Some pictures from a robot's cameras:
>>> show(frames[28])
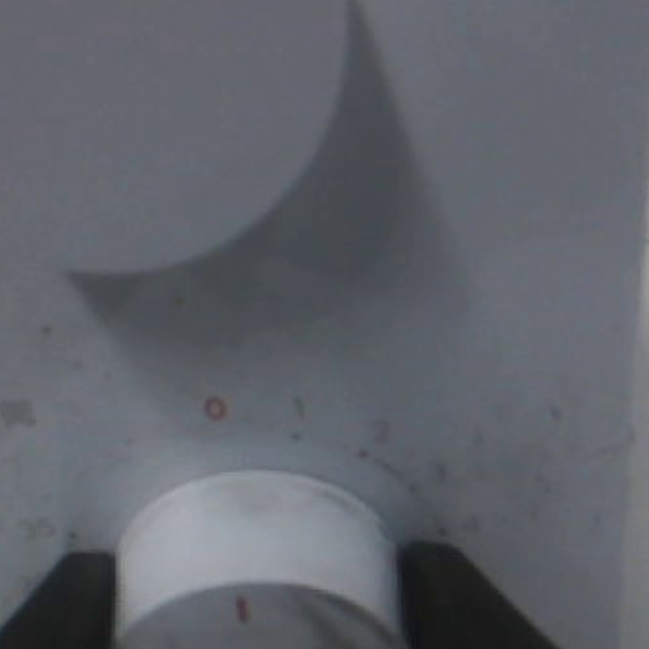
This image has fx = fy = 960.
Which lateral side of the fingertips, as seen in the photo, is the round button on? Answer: left
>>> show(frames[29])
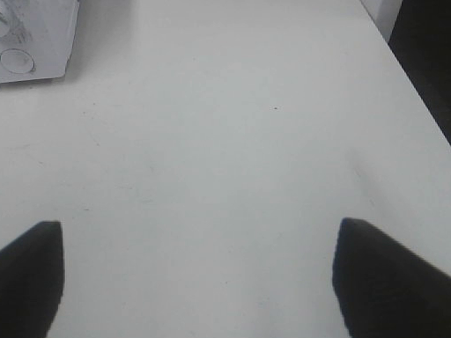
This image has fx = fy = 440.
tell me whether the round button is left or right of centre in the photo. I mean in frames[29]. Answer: left
